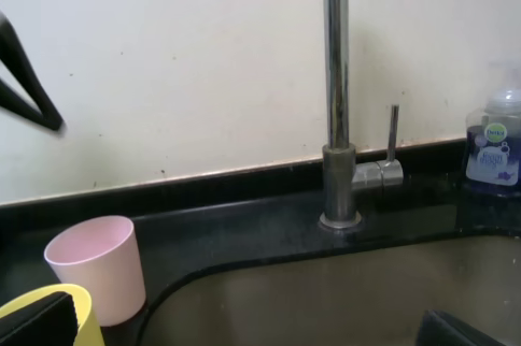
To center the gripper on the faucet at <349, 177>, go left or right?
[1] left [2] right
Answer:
[2] right
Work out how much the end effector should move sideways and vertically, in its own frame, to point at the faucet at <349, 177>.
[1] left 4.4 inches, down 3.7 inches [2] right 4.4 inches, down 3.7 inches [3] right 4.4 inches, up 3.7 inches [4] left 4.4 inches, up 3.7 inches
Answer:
[2] right 4.4 inches, down 3.7 inches
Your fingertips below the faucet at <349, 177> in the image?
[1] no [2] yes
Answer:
[2] yes
